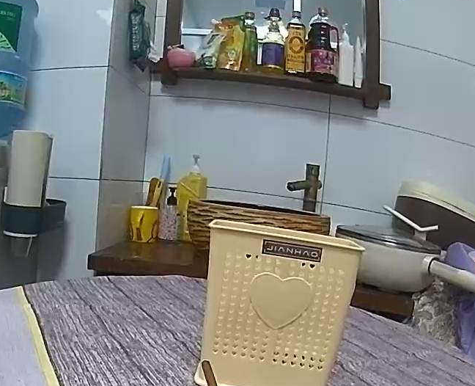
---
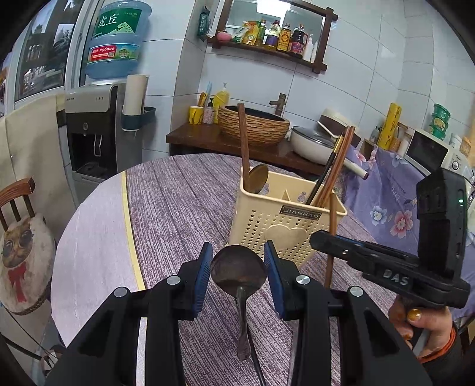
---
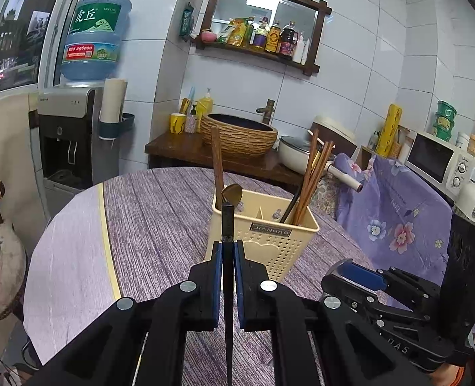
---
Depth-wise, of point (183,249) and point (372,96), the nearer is point (183,249).
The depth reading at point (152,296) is 0.26 metres.
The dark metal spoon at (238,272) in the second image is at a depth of 0.11 metres.
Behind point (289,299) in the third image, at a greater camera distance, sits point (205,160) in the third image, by 0.77 metres.
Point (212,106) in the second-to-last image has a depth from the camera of 0.98 metres.
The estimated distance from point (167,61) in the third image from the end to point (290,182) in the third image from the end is 0.53 metres.
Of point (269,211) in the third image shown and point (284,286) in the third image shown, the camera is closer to point (284,286) in the third image shown.
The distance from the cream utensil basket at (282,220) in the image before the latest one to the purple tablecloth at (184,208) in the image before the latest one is 0.23 metres.
